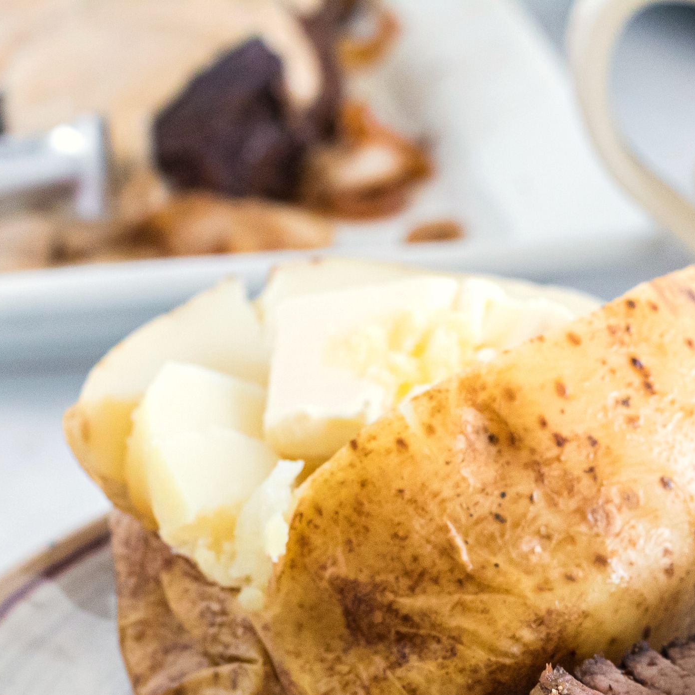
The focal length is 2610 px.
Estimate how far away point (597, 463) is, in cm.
37.6
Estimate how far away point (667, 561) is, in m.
0.38
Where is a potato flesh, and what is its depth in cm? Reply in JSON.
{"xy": [290, 376], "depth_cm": 38.1}
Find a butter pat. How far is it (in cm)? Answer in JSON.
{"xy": [383, 353], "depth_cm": 38.1}
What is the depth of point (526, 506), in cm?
37.2
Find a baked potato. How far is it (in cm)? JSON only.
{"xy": [436, 506], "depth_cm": 36.8}
